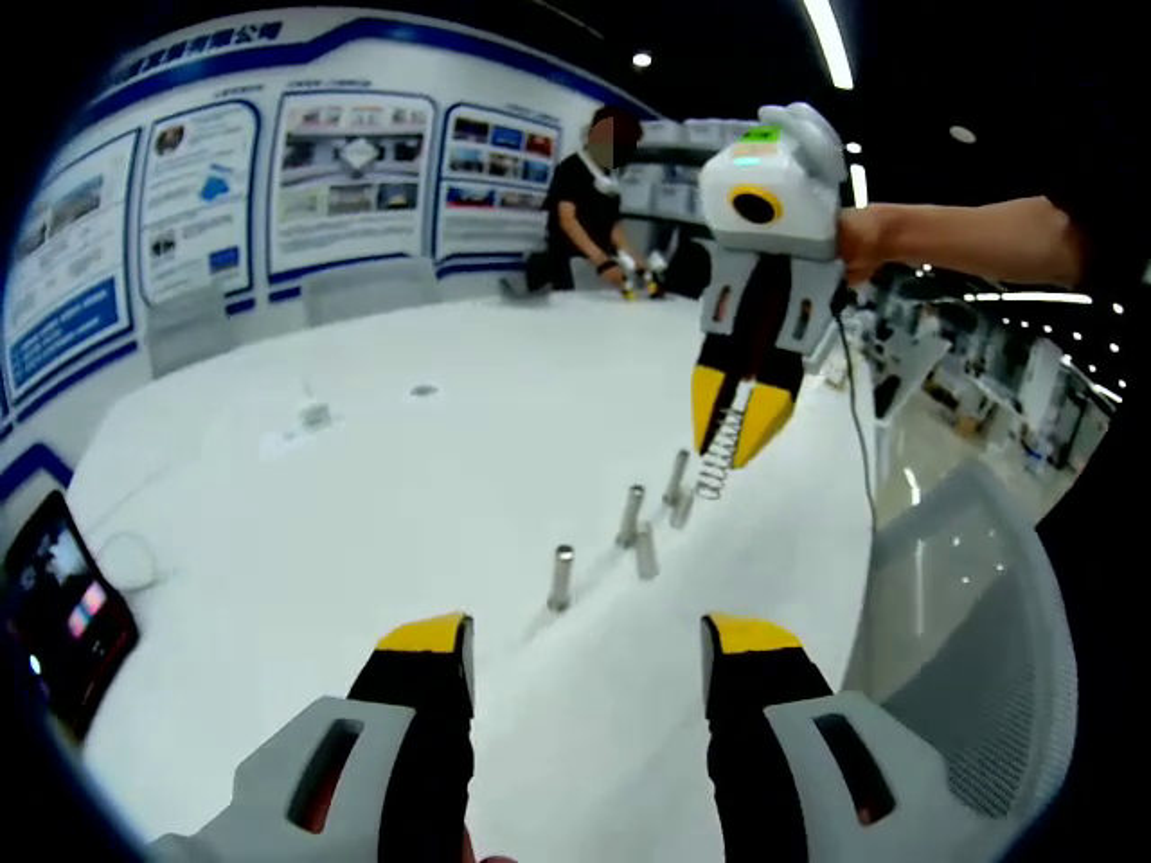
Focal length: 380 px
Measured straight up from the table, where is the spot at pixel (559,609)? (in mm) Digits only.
0
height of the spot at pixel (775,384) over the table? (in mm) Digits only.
177
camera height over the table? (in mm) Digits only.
230
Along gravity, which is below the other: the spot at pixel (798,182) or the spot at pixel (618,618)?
spot at pixel (618,618)
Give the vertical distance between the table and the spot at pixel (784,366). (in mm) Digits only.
187
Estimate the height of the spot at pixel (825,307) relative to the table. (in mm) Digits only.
222
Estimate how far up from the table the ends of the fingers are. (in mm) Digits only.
122
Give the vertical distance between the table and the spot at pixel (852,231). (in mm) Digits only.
276
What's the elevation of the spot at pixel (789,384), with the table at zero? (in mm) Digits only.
180
